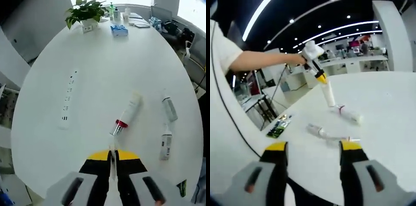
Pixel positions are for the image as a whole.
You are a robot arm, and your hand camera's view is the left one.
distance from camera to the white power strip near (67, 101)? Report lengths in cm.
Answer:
36.5
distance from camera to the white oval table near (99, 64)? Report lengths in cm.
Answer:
40.8
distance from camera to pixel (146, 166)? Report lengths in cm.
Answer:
21.6
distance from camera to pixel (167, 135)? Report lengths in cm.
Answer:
22.1
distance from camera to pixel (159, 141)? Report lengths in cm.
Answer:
23.8
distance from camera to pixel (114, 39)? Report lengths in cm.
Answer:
48.7
